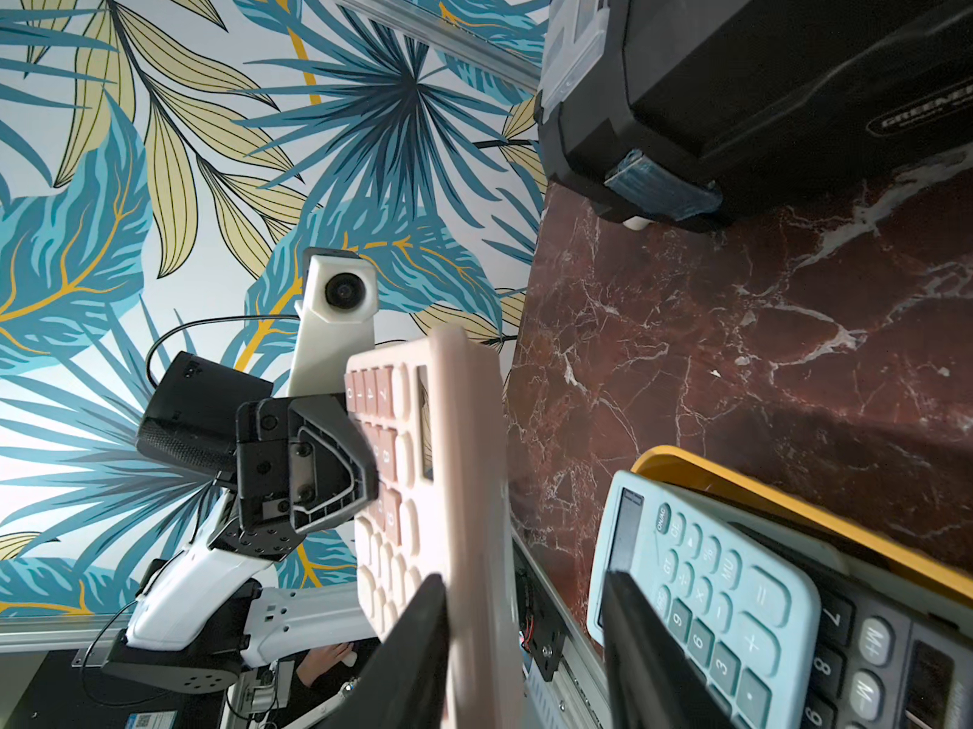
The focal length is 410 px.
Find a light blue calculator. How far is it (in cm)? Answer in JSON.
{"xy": [734, 601], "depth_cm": 20.6}
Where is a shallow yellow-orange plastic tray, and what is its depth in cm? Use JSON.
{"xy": [665, 464], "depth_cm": 31.3}
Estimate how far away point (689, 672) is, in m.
0.066
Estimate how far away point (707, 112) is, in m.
0.217
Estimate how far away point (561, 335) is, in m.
0.622
